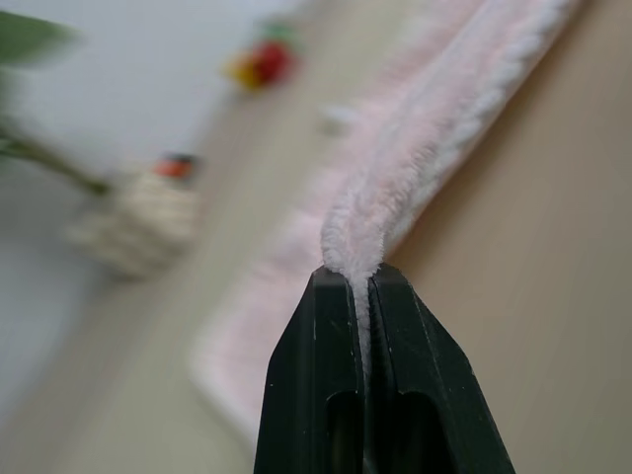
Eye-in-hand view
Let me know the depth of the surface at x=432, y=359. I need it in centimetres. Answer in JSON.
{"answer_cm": 6.3}
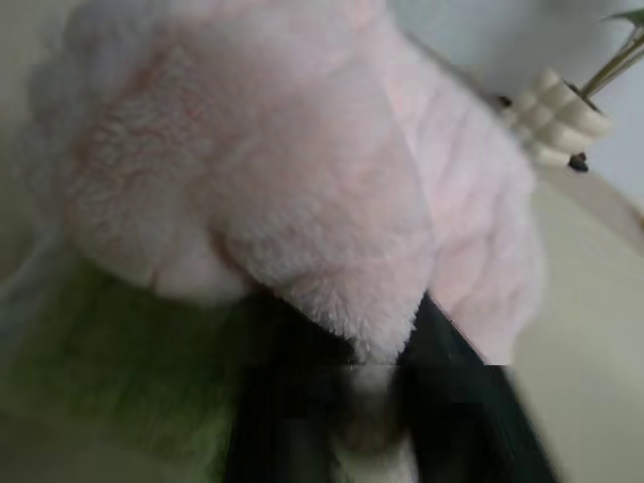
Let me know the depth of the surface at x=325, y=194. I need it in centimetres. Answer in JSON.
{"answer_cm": 5.4}
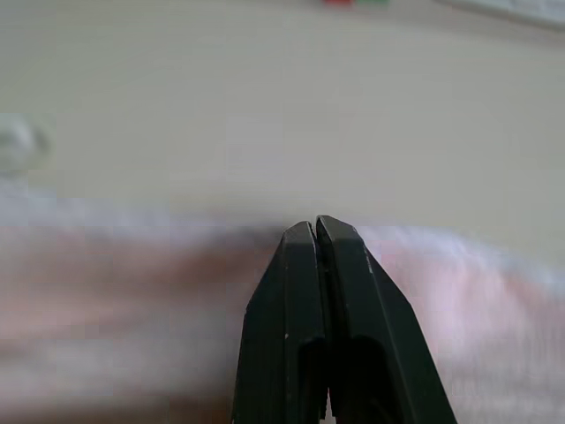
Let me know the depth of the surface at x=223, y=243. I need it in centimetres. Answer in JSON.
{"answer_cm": 10.6}
